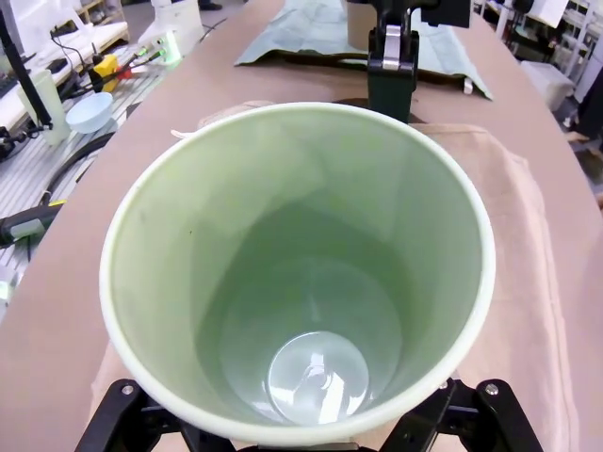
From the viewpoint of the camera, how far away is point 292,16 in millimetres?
520

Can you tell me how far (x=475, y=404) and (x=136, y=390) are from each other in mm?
101

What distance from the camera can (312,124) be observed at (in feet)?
0.36

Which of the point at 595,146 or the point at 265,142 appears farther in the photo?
the point at 595,146

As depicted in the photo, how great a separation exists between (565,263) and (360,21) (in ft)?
1.33

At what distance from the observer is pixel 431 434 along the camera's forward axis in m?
0.07

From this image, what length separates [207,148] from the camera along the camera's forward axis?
105 millimetres

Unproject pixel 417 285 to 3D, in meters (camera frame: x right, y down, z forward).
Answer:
(0.040, 0.018, 0.117)

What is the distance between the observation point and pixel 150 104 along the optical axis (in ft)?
1.31

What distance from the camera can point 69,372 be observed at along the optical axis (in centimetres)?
19.9

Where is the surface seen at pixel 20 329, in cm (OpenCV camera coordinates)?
(-25.0, 8.3, 21.5)

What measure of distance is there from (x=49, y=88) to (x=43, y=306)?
54.1 cm

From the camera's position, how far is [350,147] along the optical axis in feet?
0.36

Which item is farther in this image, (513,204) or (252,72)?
(252,72)

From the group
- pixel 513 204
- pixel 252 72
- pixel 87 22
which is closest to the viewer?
pixel 513 204

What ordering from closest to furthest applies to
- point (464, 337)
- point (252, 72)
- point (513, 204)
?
1. point (464, 337)
2. point (513, 204)
3. point (252, 72)

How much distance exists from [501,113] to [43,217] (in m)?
0.68

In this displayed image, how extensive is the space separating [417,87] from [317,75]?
133 mm

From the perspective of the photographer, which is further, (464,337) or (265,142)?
(265,142)

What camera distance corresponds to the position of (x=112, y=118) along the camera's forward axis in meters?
0.64

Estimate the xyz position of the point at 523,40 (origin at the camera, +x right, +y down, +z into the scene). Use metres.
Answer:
(1.664, -1.477, 1.938)

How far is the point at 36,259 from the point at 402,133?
0.34m

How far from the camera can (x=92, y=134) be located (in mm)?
602
